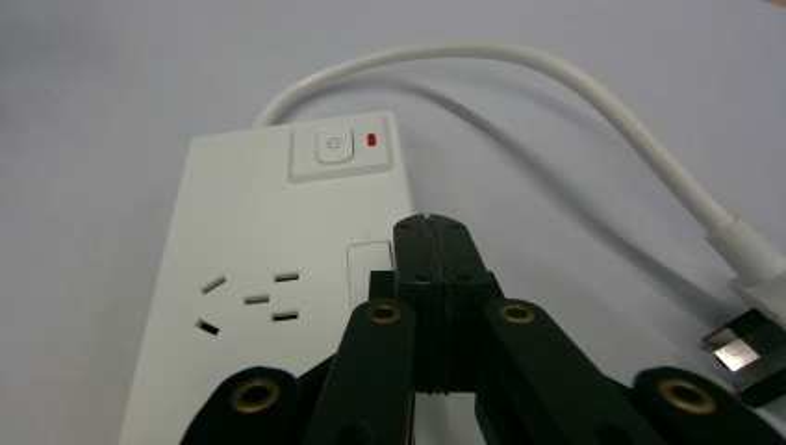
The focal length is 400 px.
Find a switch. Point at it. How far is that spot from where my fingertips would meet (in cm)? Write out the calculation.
Where the fingertips would meet: at (424, 245), depth ~ 11.2 cm
Switch: at (334, 139), depth ~ 15.1 cm
Forward = object depth - fingertip depth = 15.1 - 11.2 = 3.9 cm
Right of the fingertips ~ -3.0 cm
Down from the fingertips ~ -3.7 cm
Straight-line distance = sqrt(forward**2 + right**2 + down**2) = sqrt(3.9**2 + (-3.0)**2 + (-3.7)**2) = 6.2 cm
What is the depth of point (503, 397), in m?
0.064
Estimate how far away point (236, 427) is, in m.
0.049
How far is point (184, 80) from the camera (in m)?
0.224
